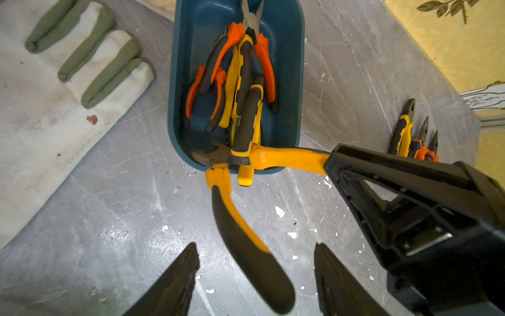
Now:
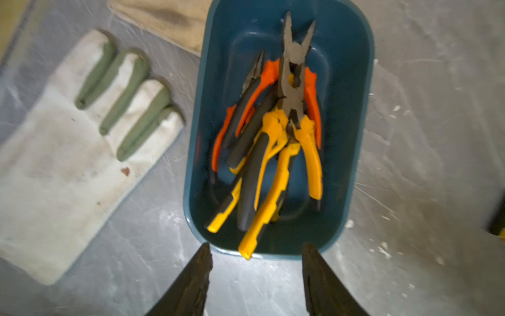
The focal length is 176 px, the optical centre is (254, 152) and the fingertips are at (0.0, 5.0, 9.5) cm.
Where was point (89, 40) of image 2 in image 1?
out of view
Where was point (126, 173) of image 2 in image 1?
[93, 121]
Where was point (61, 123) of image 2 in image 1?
[6, 66]
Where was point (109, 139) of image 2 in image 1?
[71, 86]
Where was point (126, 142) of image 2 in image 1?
[93, 88]
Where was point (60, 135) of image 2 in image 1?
[5, 78]
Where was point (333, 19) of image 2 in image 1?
[277, 2]
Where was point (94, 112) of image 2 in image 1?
[51, 57]
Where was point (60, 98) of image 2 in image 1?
[4, 39]
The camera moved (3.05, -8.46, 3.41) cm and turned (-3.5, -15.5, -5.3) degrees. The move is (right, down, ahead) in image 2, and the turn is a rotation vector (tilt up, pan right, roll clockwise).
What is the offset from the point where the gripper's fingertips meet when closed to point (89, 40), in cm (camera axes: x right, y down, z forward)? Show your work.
Match in image 1: out of view, so can't triangulate
Depth: about 19.3 cm
Right of the camera: about -18.1 cm
Down from the camera: about -11.5 cm
Offset = (right, down, depth) - fingertips = (-18.1, -11.5, 19.3) - (0.0, 5.0, 9.5) = (-18.1, -16.5, 9.8) cm
Between the fingers? no
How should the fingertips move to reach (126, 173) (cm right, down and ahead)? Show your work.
Match in image 1: (93, 121)
Lens distortion: small
Corrected for the turn = (93, 121) rotated by (3.5, 15.5, 5.3) degrees = (166, 106)
Shift in y = 106 - 173 = -67 px
Pixels from centre = 106 - 152 = -46 px
Depth = (focal length * move down - pixels from centre * move ahead) / shift = (176 * (-8.46) - (-46) * 3.41) / (-67) = (-1488.96 - (-156.86)) / (-67) = -1332.1 / (-67) = 19.9 cm
Right of the camera: about -14.5 cm
Down from the camera: about 2.1 cm
Offset = (right, down, depth) - fingertips = (-14.5, 2.1, 19.9) - (0.0, 5.0, 9.5) = (-14.5, -2.9, 10.4) cm
Between the fingers? no
